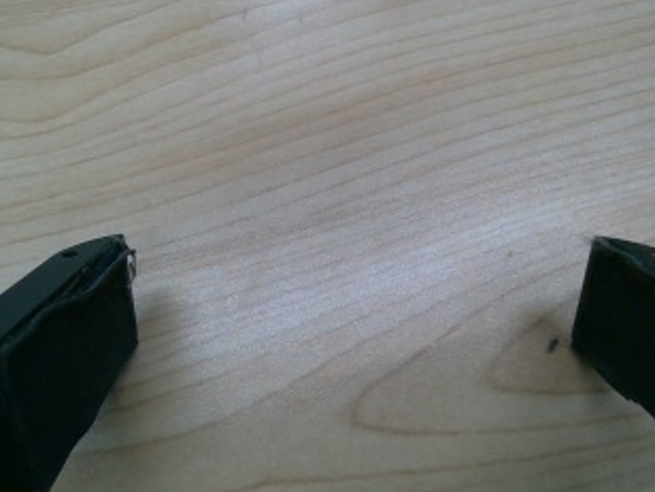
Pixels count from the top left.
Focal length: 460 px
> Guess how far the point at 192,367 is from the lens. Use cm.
The point at 192,367 sits about 10 centimeters away.
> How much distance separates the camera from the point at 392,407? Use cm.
Approximately 10 centimeters.
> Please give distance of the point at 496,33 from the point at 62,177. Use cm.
That's roughly 13 centimeters.
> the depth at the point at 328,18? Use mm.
146 millimeters.
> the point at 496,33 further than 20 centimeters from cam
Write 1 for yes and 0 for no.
0
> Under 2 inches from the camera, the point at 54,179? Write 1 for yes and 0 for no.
0
